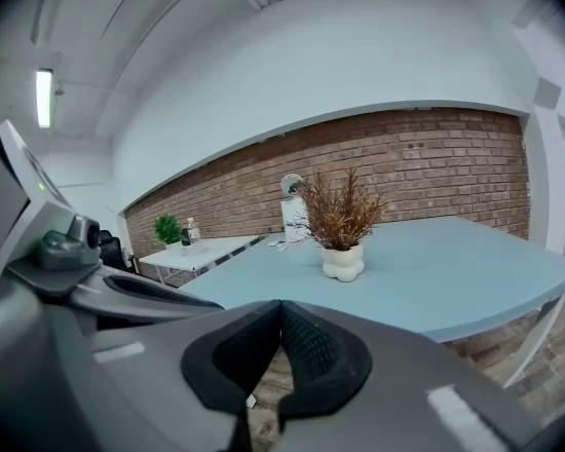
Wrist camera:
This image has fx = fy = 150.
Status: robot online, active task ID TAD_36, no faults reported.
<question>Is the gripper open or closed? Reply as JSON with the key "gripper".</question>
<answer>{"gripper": "open"}</answer>
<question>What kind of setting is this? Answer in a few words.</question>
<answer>An indoor room with a brick-patterned wall</answer>
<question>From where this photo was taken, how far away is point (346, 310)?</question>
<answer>Approximately 24.5 cm</answer>
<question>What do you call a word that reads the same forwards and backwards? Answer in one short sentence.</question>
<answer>A word that reads the same in both directions is called a palindrome.</answer>
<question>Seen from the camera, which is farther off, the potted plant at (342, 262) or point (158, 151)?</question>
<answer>Point (158, 151)</answer>
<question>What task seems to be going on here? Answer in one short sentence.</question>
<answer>The gripper seems to be facing a table with a potted plant on it, but no clear task is under way yet.</answer>
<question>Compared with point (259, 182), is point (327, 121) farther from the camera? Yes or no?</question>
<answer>No</answer>
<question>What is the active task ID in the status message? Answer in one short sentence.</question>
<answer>The active task ID is TAD_36.</answer>
